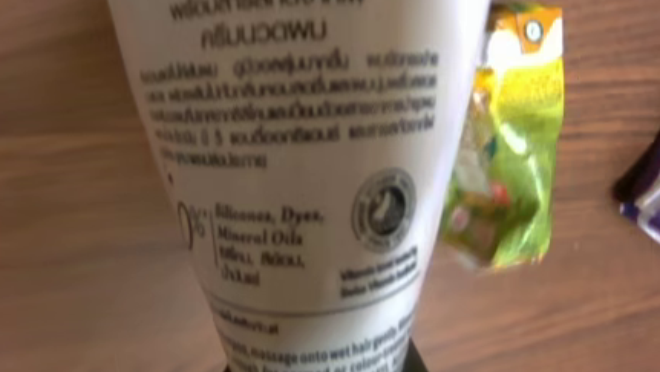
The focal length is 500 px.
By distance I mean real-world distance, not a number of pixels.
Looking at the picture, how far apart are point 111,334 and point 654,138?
365 millimetres

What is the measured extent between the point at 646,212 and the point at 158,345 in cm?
31.1

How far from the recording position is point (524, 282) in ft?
1.12

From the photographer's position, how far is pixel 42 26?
9.56 inches

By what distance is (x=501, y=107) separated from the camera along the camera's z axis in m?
0.24

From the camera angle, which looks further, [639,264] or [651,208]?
[639,264]

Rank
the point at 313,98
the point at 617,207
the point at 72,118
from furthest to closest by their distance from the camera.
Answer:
the point at 617,207 → the point at 72,118 → the point at 313,98

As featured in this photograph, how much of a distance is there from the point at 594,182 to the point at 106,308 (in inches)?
12.52

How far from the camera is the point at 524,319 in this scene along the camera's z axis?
13.91 inches

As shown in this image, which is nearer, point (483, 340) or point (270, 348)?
point (270, 348)

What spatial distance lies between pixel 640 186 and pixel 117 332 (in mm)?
338

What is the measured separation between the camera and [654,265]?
0.35m

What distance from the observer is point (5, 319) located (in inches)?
11.73

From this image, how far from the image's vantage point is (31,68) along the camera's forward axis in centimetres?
24.9

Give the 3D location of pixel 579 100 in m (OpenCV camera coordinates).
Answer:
(0.149, -0.051, 0.300)

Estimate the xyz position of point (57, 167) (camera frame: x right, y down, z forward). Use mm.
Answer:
(-151, -10, 269)

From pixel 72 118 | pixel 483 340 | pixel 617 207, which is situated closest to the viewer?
pixel 72 118

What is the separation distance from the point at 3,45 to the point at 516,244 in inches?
11.05

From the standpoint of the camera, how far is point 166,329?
0.32m

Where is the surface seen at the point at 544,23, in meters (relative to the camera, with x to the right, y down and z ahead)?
(0.098, -0.074, 0.227)

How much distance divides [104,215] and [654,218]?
31.8 cm

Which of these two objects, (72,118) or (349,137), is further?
(72,118)

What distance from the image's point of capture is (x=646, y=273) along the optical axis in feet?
1.16
